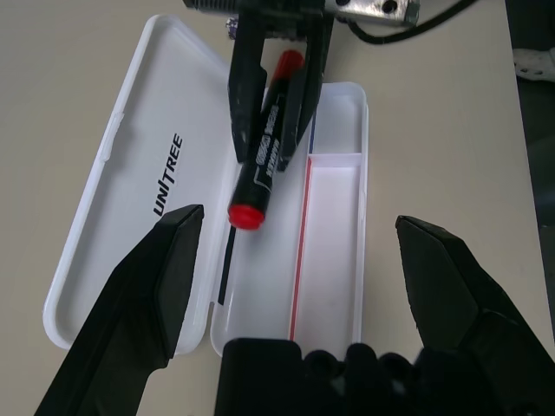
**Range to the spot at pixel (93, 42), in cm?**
I'd estimate 37.3 cm.

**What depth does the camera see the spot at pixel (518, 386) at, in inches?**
2.6 in or so.

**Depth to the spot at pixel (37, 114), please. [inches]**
It's roughly 13.6 in from the lens.

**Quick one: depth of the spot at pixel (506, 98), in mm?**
It's roughly 231 mm from the lens.

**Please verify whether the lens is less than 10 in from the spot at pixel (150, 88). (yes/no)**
yes

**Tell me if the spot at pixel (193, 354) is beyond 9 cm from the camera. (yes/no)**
yes

